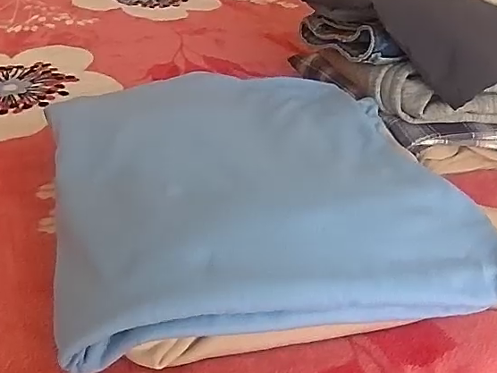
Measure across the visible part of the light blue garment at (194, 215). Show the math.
True span ≈ 21.9 cm
Edges: (57, 238), (438, 176)
Apparent span = √((438 − 57)² + (238 − 176)²) = 386 px
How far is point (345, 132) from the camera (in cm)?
43.6
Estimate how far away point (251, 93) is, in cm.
48.5
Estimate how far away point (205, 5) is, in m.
0.941
